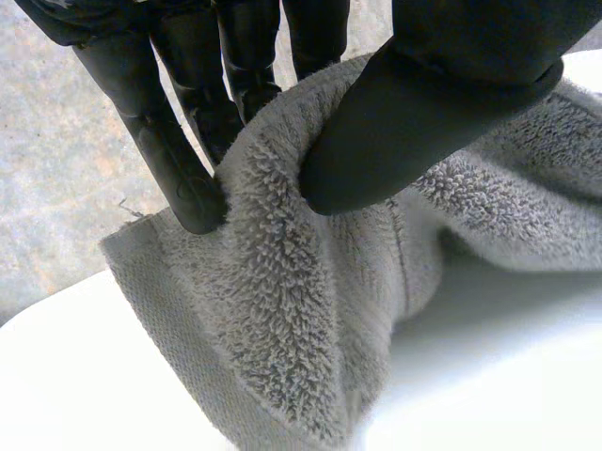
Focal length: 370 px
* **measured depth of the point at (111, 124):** 21.0 in
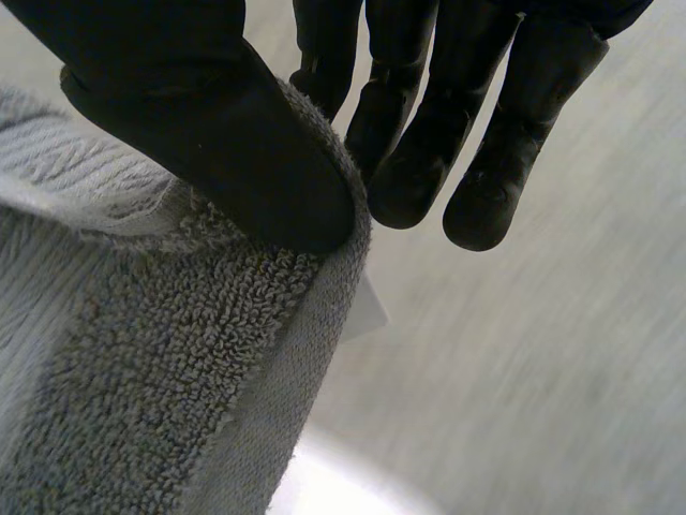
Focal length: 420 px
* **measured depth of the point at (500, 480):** 22.5 in
